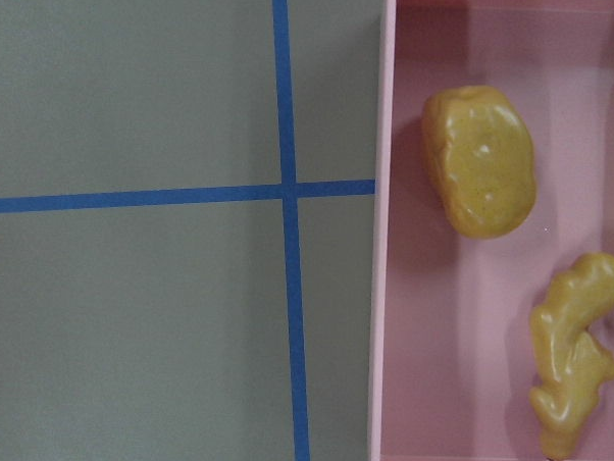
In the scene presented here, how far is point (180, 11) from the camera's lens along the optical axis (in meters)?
0.32

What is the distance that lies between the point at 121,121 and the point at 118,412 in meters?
0.20

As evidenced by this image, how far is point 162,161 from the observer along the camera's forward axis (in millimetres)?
318

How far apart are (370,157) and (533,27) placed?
0.441ft

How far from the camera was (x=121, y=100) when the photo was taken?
1.048ft

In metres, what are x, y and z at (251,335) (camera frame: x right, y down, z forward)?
(-0.037, 0.070, 0.316)

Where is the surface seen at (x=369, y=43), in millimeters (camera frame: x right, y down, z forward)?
(41, -124, 314)

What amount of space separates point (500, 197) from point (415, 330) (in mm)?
105

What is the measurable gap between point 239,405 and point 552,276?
0.22m

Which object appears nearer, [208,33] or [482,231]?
[482,231]

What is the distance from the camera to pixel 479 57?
308 mm

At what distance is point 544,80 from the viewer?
307mm

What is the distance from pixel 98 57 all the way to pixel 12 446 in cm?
26.9

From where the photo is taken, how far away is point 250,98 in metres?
0.32

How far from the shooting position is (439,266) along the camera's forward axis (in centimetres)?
31.0

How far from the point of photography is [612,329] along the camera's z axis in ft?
1.01

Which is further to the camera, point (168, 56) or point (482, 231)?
point (168, 56)

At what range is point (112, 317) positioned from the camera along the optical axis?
31.9 centimetres

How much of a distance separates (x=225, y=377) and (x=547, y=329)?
206 mm

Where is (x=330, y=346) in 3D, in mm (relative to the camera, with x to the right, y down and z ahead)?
(16, 77, 315)
